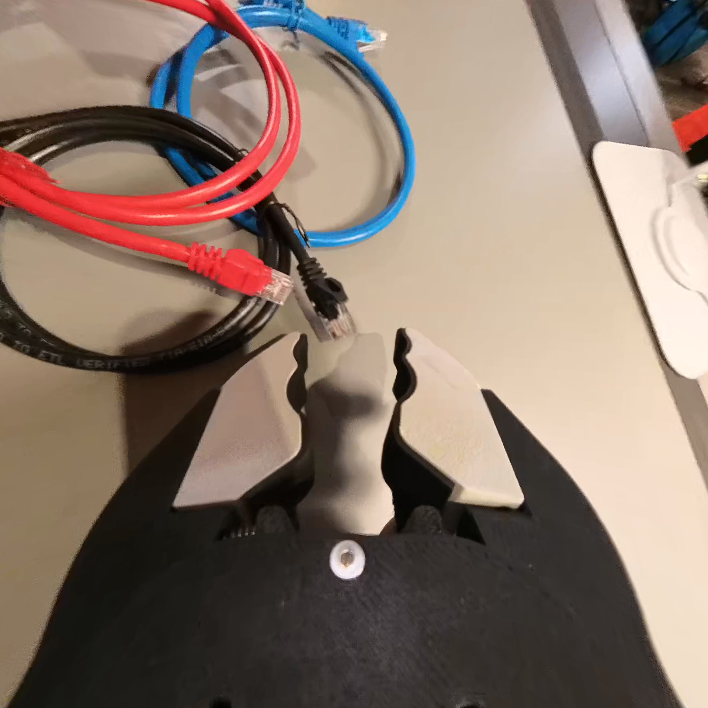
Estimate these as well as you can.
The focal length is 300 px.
real distance point 495,341 to point 603,472: 4.7 inches
real distance point 687,108 to point 523,158: 160.5 inches
real distance point 330,446 to point 448,456: 3.3 inches
greater camera distance (point 495,341, point 644,66): Point 644,66
point 523,158 depth beyond point 448,456: 6.7 inches
point 687,108 depth (from camera): 100.6 inches
point 603,472 z distance from camera: 8.0 inches
